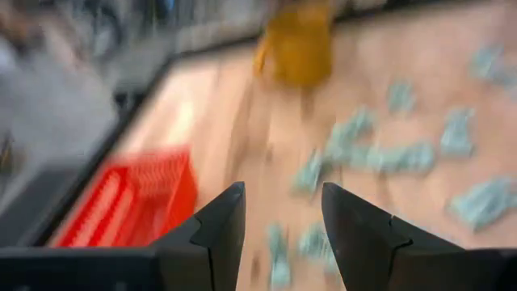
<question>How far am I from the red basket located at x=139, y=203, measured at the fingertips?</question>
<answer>~0.274 metres</answer>
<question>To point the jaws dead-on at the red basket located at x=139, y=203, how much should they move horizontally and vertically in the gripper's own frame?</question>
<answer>left by 0.162 metres / down by 0.120 metres</answer>
